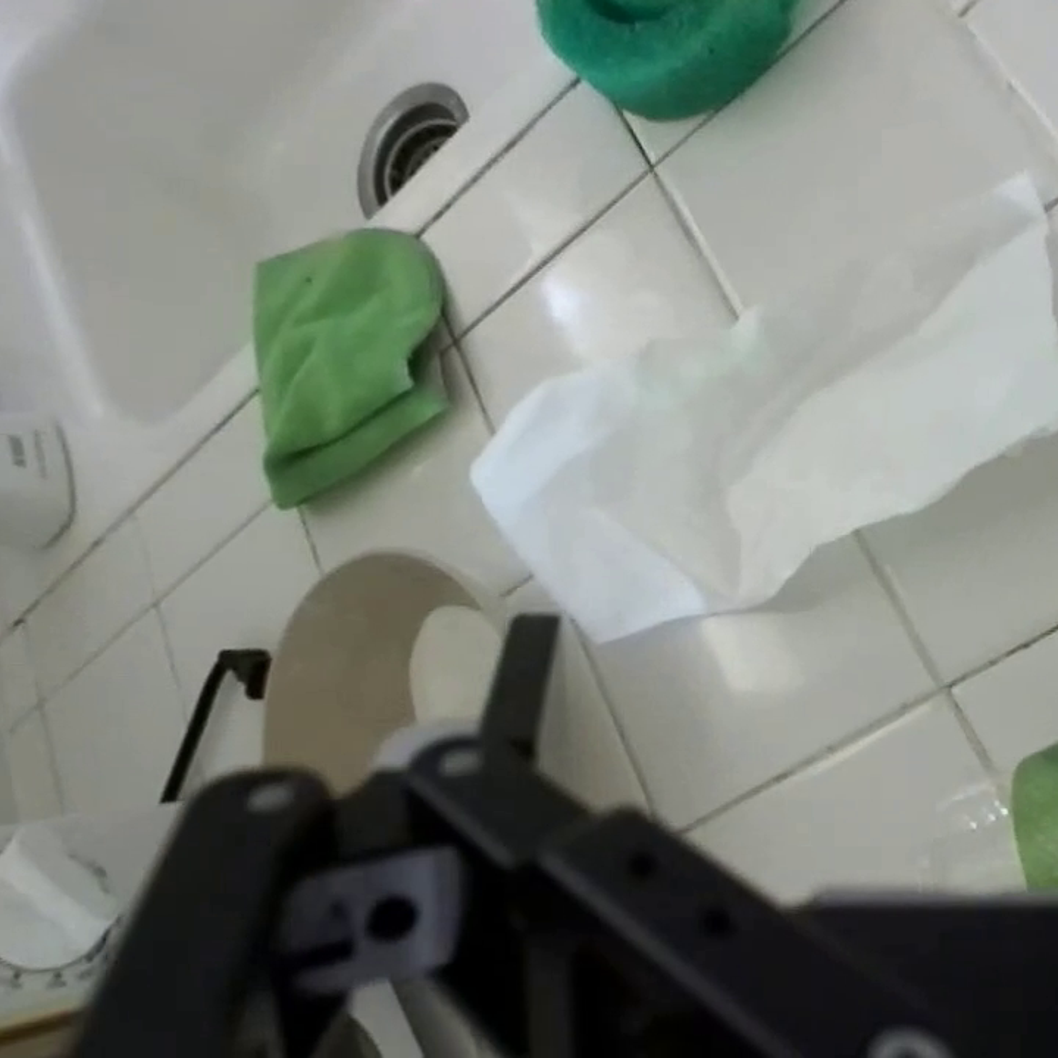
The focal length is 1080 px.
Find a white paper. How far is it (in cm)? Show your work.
Location: (794, 441)
Edge pixels: (516, 552), (1055, 317)
Size in the image = sqrt((1055 - 516)^2 + (552 - 317)^2) = 588 px
True size: about 18.9 cm
Distance = focal length * true size / size in the image = 1080 * 18.9 / 588 = 34.7 cm
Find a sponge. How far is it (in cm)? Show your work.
Location: (667, 53)
Edge pixels: (562, 60), (776, 60)
Size in the image = 776 - 562 = 214 px
True size: about 7.8 cm
Distance = focal length * true size / size in the image = 1080 * 7.8 / 214 = 39.4 cm
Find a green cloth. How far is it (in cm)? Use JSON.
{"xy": [338, 353], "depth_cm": 45.9}
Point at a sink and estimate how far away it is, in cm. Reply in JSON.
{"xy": [163, 235], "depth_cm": 75.8}
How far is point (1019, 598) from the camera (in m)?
0.322
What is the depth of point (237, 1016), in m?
0.081
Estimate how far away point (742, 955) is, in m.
0.080
